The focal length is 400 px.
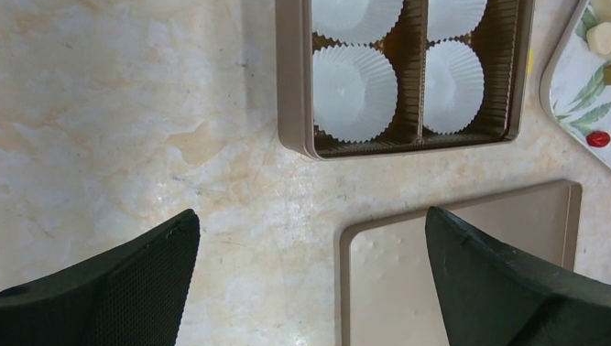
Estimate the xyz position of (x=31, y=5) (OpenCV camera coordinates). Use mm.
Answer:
(-164, -101, 235)

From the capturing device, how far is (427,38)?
295 mm

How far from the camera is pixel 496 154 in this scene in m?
0.415

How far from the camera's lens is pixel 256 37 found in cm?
29.1

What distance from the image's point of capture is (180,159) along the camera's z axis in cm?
28.8

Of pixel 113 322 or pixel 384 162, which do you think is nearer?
pixel 113 322

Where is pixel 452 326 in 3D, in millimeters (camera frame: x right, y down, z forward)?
(45, 47, 121)

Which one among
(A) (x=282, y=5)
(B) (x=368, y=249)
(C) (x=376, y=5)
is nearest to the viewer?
(A) (x=282, y=5)

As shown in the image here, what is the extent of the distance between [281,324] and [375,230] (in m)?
0.119

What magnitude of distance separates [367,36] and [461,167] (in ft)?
0.589

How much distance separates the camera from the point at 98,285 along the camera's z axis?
0.081m

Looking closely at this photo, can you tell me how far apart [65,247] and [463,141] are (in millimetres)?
311

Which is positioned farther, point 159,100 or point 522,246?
point 522,246

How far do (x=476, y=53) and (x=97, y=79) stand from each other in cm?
31.3

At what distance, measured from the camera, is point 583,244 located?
0.512 meters

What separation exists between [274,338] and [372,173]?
0.171 meters

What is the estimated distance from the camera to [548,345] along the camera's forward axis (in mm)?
71

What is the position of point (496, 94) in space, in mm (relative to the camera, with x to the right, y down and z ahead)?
(169, -69, 344)

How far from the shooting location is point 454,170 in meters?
0.396

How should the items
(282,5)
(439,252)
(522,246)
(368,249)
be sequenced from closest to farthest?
(439,252)
(282,5)
(368,249)
(522,246)

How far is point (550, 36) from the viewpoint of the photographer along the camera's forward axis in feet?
1.352

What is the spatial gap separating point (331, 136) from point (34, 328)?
0.828ft

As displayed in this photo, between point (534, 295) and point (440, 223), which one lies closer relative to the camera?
point (534, 295)
